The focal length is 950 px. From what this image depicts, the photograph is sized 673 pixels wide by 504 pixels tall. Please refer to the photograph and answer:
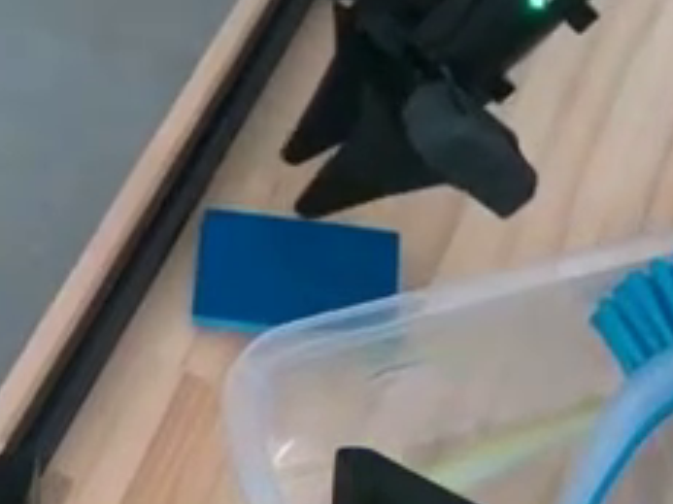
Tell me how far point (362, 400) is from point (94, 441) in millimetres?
137

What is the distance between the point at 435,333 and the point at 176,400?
16.4 centimetres

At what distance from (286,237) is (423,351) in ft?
0.534

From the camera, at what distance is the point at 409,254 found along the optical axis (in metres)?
0.535

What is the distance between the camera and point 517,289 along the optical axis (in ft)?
1.189

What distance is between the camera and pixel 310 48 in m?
0.588

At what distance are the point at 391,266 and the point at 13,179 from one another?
1.094m

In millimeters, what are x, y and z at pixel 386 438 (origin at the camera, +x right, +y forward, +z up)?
(23, 484, -93)

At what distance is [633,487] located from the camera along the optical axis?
497 millimetres

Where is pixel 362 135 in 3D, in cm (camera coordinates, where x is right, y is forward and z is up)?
(0.9, 43.1, 5.0)

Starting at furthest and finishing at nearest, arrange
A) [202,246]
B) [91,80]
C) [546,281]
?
[91,80] > [202,246] > [546,281]

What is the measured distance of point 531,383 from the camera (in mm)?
513

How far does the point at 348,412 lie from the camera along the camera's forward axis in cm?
48.4

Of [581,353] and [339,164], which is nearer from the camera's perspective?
[339,164]

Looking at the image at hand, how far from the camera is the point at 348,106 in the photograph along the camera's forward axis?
1.602 ft

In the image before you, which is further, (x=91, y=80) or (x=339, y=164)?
(x=91, y=80)

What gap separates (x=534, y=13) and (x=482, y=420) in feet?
0.656

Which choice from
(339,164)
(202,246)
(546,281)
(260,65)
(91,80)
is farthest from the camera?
(91,80)

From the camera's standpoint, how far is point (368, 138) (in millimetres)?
429

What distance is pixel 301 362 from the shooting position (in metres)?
0.336

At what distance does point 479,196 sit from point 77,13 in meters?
1.404

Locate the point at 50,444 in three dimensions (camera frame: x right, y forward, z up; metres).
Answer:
(-0.139, 0.442, -0.094)

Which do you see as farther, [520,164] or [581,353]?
[581,353]
